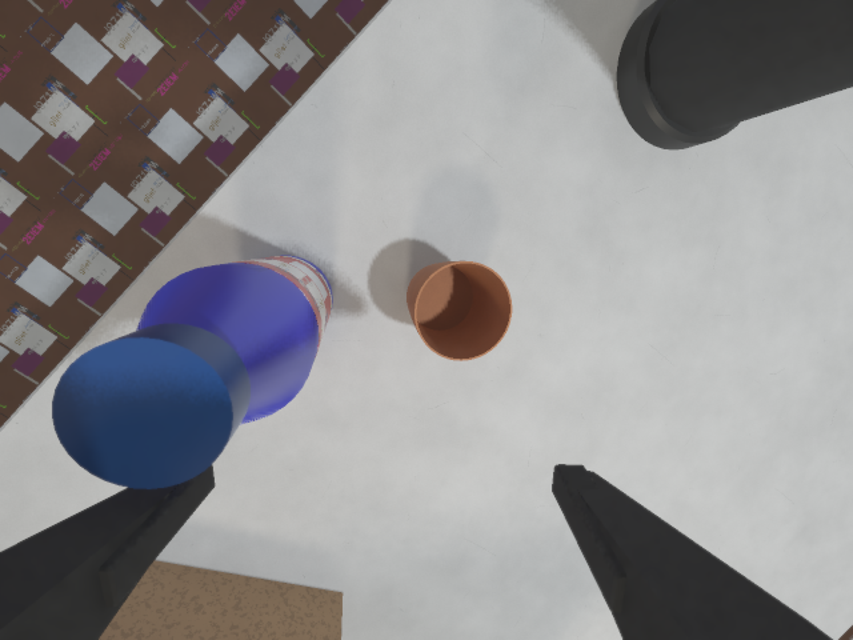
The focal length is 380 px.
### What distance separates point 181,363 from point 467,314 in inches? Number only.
7

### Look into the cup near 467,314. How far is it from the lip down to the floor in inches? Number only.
2

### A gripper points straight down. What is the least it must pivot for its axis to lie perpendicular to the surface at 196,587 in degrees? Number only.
90

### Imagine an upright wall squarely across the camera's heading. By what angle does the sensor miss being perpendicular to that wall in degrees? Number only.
15

